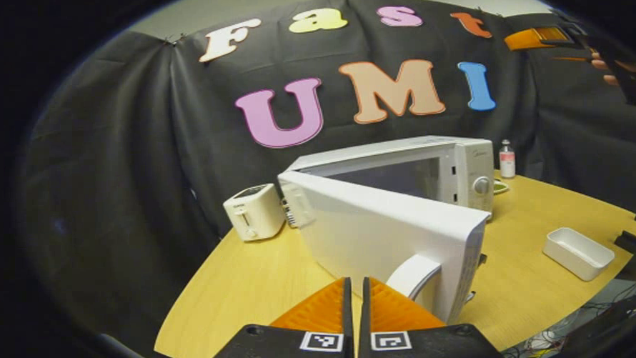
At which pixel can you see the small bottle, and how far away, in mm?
column 507, row 159, 610 mm

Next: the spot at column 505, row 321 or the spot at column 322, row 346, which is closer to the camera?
the spot at column 322, row 346

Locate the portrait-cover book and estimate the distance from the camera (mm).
not in frame

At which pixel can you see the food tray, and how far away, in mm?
column 499, row 186, 561 mm

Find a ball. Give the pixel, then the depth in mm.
no ball in view

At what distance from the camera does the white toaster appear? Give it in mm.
602 mm

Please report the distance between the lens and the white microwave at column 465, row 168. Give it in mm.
361 mm

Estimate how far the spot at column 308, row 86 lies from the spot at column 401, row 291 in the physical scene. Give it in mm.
771 mm

